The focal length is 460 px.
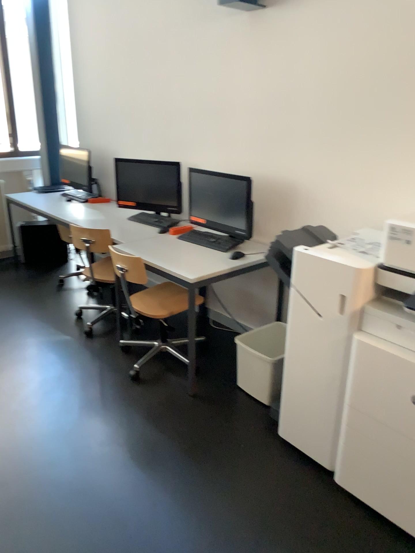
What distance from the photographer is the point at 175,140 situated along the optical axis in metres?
3.54

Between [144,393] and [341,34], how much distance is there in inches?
86.8

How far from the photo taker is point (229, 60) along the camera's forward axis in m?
2.95

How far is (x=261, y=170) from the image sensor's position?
2939mm

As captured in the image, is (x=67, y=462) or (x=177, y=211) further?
(x=177, y=211)

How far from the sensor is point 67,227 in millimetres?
3473

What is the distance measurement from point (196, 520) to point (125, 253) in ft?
5.12

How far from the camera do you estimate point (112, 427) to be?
7.76 feet

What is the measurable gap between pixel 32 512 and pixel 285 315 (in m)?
1.74

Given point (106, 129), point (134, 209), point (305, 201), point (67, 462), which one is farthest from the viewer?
point (106, 129)

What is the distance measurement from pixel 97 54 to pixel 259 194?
2.33 meters

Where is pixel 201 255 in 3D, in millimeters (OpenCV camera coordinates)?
(-34, -95, 2797)

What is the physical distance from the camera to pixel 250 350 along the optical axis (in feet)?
8.50

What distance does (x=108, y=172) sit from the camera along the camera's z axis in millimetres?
4383

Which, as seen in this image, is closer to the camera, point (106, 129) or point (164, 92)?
point (164, 92)

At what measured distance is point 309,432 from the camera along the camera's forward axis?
82.1 inches

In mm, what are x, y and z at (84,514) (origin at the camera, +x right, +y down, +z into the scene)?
(-496, 988, 1857)

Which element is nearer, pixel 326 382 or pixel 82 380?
pixel 326 382

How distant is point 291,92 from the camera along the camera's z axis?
2.63 meters

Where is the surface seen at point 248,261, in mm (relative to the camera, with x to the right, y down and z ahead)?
(242, -52, 2641)

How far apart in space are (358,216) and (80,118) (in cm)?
335

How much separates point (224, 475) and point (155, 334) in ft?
4.23

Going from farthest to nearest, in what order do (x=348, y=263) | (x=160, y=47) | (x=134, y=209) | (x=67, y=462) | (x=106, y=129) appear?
(x=106, y=129)
(x=134, y=209)
(x=160, y=47)
(x=67, y=462)
(x=348, y=263)
